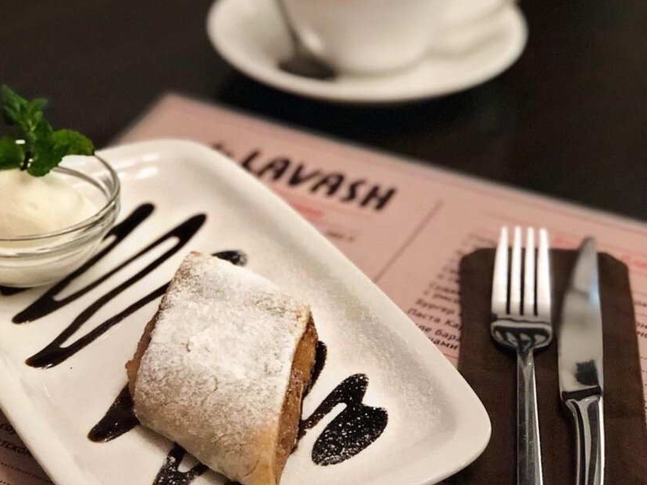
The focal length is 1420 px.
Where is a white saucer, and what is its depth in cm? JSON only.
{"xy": [420, 80], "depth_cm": 65.5}
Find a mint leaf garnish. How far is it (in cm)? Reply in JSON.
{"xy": [28, 140], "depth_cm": 51.3}
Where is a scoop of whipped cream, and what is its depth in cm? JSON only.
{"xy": [19, 205], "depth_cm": 50.6}
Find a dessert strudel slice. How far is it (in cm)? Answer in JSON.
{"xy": [225, 371], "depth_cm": 44.7}
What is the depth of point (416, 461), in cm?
43.9
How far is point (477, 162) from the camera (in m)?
0.61
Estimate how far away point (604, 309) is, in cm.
51.6
